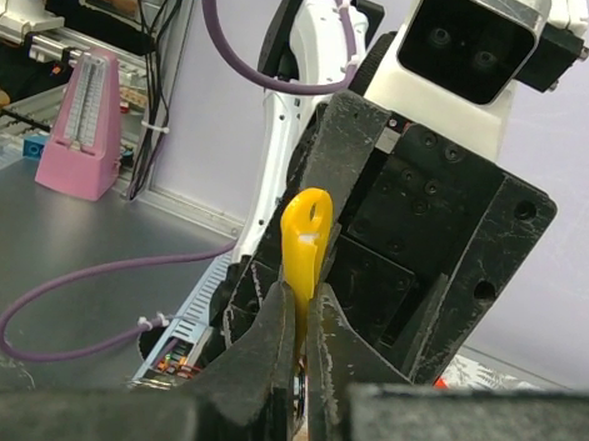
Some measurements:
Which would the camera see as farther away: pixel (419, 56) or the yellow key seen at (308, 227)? pixel (419, 56)
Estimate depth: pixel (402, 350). 18.2 cm
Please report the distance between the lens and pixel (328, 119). 18.8 cm
